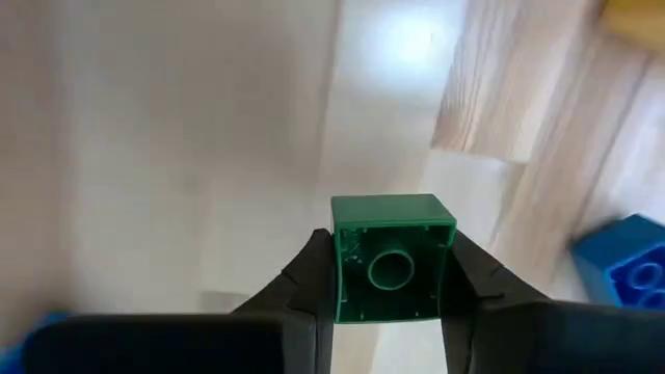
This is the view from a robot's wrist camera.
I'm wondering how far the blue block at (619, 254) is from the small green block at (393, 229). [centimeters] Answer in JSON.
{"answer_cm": 12.5}
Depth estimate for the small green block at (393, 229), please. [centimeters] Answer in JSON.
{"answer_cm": 8.6}
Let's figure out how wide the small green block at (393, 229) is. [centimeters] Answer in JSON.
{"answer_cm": 2.8}
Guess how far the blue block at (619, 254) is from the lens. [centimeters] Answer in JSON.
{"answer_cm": 14.5}
